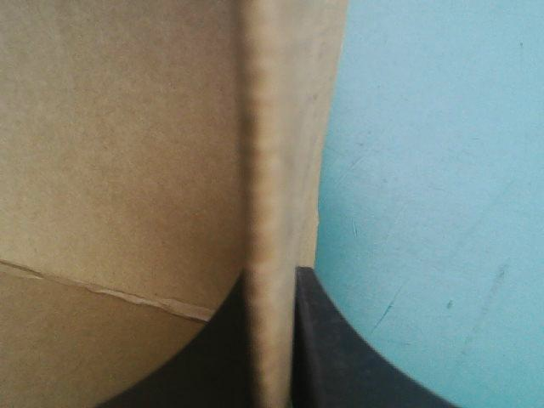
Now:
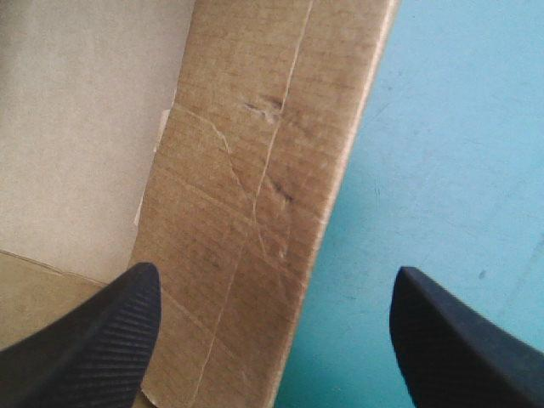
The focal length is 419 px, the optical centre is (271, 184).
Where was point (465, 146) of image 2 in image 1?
[427, 192]
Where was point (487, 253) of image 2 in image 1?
[453, 285]
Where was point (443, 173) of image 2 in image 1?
[410, 215]
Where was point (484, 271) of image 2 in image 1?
[451, 301]
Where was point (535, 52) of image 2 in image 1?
[481, 113]
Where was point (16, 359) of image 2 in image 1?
on the gripper
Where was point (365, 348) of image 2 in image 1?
hidden
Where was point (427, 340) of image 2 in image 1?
on the gripper
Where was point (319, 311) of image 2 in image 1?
hidden
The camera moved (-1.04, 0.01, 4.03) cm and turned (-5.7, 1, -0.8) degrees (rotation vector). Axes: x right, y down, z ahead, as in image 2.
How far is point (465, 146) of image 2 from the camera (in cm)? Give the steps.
Match in image 1: (427, 192)
Lens distortion: small
Without the rotation = (427, 192) rotated by (5.7, -1, 0.8) degrees = (419, 152)
Disparity in x = 419 − 465 = -46 px
Pixels from centre = 419 − 271 = 148 px
Depth = (focal length × move right − pixels from centre × move ahead) ÷ disparity = (419 × (-1.04) − 148 × 4.03) ÷ (-46) = (-435.76 − 596.44) ÷ (-46) = -1032.2 ÷ (-46) = 22.4 cm
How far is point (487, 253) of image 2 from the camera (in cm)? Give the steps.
Match in image 1: (453, 285)
Lens distortion: small
Without the rotation = (453, 285) rotated by (5.7, -1, 0.8) degrees = (440, 244)
Disparity in x = 440 − 487 = -47 px
Pixels from centre = 440 − 271 = 169 px
Depth = (focal length × move right − pixels from centre × move ahead) ÷ disparity = (419 × (-1.04) − 169 × 4.03) ÷ (-47) = (-435.76 − 681.07) ÷ (-47) = -1116.83 ÷ (-47) = 23.8 cm
